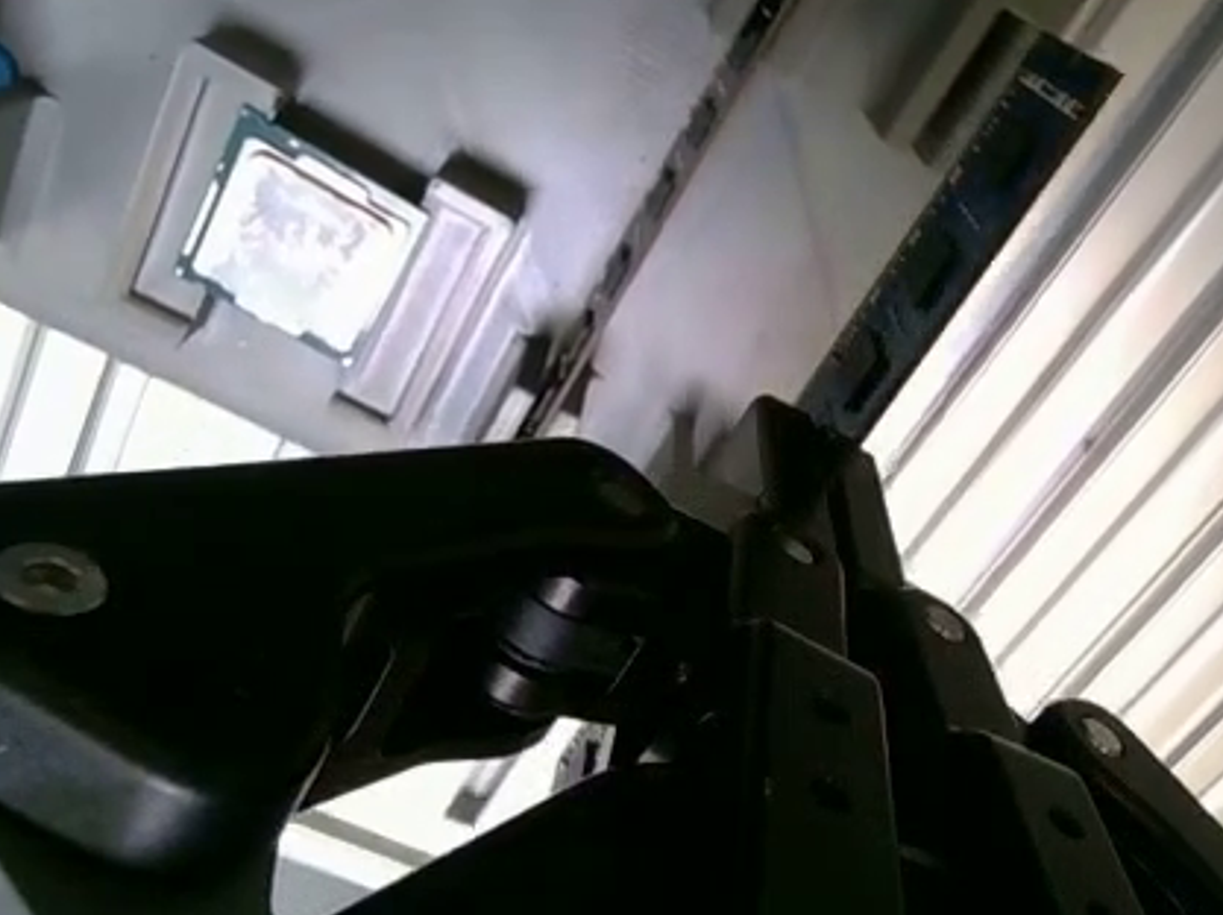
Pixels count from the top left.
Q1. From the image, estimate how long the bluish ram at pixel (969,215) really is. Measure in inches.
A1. 2.1 inches

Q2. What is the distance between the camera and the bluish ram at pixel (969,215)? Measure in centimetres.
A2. 13.7 centimetres

